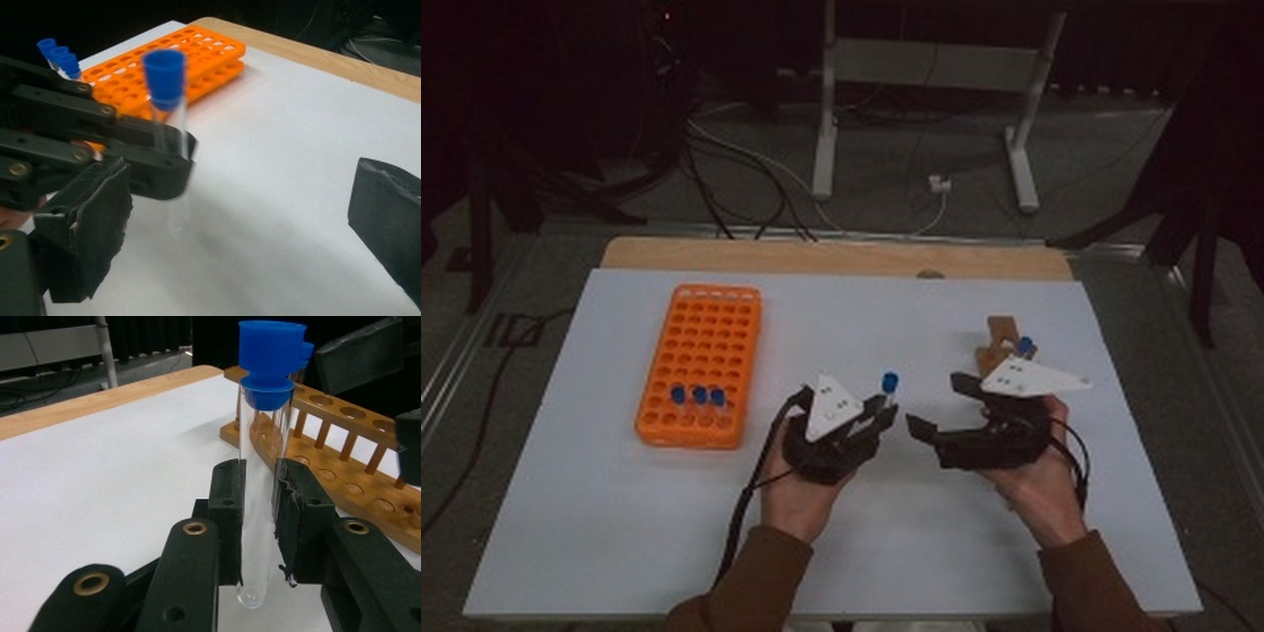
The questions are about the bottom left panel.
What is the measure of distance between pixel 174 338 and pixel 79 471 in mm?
2355

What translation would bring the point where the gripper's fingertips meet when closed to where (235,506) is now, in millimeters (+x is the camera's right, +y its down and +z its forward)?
(-11, 1, -35)

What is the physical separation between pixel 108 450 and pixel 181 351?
232.7cm

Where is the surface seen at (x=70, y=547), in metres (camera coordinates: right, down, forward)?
(-0.108, 0.057, 0.229)

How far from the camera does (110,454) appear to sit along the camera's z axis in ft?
1.049

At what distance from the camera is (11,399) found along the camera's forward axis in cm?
168.3

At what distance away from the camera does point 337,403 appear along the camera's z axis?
249 mm

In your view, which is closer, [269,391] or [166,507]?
[269,391]

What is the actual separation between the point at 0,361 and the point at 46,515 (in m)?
1.519

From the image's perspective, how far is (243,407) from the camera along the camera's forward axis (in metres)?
0.069

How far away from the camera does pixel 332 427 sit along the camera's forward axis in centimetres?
38.0

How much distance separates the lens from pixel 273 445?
0.230 feet

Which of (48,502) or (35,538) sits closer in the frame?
(35,538)

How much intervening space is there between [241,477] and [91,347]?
1.804m

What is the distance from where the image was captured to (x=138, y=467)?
306mm

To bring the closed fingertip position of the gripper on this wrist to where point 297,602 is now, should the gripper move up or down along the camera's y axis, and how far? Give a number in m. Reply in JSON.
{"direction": "down", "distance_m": 0.083}

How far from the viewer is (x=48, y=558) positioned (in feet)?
0.723

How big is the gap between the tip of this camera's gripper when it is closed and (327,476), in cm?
19.9

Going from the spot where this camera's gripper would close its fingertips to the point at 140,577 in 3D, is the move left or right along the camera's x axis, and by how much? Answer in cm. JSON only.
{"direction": "left", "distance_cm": 3.5}

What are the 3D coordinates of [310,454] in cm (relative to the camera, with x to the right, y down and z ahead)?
(11.0, -2.1, 30.8)

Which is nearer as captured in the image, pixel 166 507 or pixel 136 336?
pixel 166 507

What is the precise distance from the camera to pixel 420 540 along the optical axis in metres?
0.222

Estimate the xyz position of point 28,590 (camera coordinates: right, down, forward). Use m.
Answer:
(-0.123, 0.079, 0.201)

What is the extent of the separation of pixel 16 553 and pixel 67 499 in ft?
0.194

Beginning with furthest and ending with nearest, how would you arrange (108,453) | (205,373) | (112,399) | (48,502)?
(205,373) → (112,399) → (108,453) → (48,502)

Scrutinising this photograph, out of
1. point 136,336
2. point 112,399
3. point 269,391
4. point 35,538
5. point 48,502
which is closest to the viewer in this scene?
point 269,391

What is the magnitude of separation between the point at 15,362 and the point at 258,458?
1739mm
